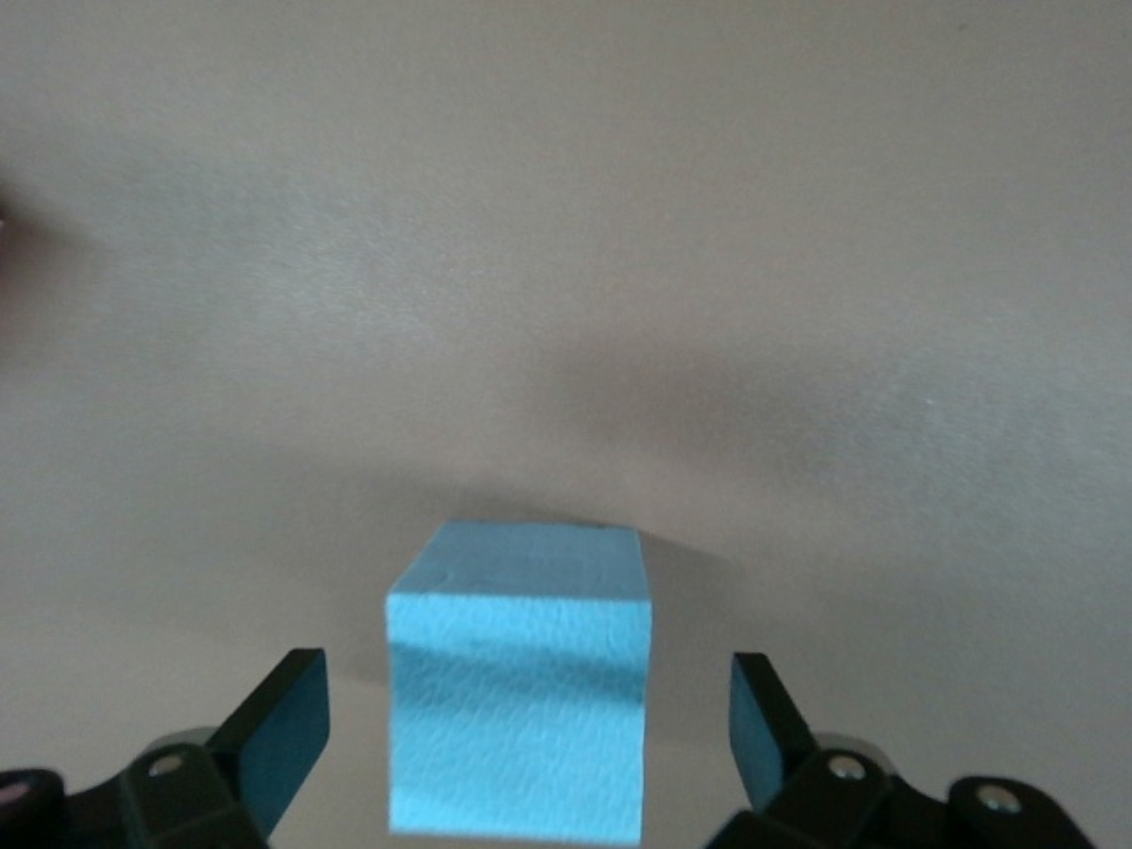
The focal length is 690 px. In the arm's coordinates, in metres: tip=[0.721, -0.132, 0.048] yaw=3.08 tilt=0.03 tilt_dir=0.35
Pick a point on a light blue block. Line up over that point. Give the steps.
Light blue block: at (519, 710)
Where the gripper would land: (528, 691)
Offset right in the image ≈ -0.001 m
Offset up in the image ≈ 0.000 m
Image right, in the arm's axes = (cos(yaw), sin(yaw)) = (cos(3.08), sin(3.08)) = (-0.998, 0.062)
Image up, in the arm's axes = (-sin(yaw), cos(yaw)) = (-0.062, -0.998)
Move = offset right × image right + offset up × image up = -0.001 × (-0.998, 0.062) + 0.000 × (-0.062, -0.998) = (0.001, 0.000) m
Target = tip + move = (0.721, -0.132) + (0.001, 0.000) = (0.722, -0.132) m
Length of the move = √(0.001² + 0.000²) = 0.001 m
Lined up before the move (within 0.02 m)? 0.001 < 0.02, so yes
